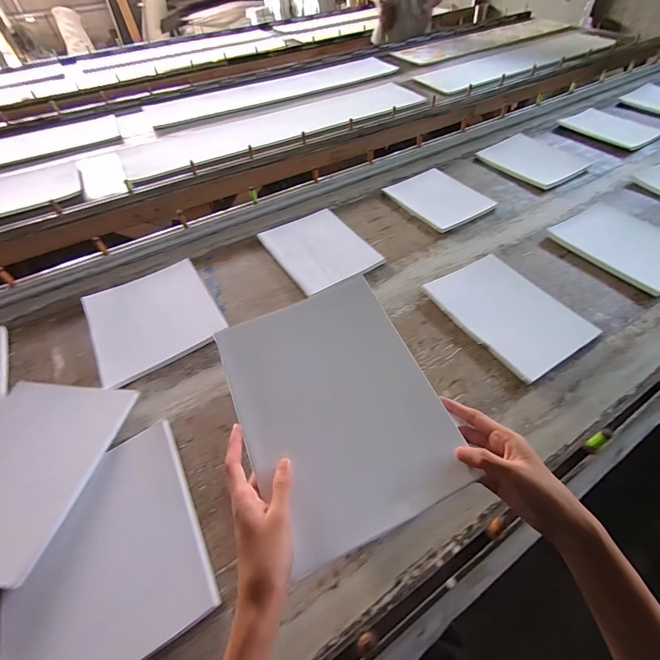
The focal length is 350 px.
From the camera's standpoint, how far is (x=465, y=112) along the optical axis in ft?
4.96

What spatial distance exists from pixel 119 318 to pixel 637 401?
35.94 inches

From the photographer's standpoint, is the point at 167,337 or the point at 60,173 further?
the point at 60,173

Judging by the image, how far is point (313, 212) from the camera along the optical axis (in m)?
0.94

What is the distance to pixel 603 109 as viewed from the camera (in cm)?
119.0

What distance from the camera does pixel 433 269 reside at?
76.9cm

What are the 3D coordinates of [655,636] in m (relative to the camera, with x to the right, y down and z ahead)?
(0.252, 0.236, 0.263)

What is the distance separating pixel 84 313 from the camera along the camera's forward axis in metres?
0.75

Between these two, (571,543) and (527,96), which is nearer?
(571,543)

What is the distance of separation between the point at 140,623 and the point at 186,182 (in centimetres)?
121.8

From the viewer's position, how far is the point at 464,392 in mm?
572

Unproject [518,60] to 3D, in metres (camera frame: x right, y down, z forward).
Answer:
(0.884, -1.263, 1.527)

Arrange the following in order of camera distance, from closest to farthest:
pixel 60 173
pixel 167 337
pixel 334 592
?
1. pixel 334 592
2. pixel 167 337
3. pixel 60 173

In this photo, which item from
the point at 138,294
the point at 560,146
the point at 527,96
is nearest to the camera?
the point at 138,294

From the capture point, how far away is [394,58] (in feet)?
6.25

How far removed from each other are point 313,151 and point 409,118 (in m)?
0.46

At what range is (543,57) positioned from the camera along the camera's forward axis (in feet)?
5.00

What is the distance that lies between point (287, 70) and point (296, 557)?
7.869ft

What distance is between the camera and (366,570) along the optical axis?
0.43 metres

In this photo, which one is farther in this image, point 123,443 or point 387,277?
point 387,277

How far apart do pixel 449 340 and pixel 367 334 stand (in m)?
0.28

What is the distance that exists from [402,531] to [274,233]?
705mm

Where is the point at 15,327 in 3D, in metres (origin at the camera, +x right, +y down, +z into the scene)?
(-0.638, -0.007, 0.746)
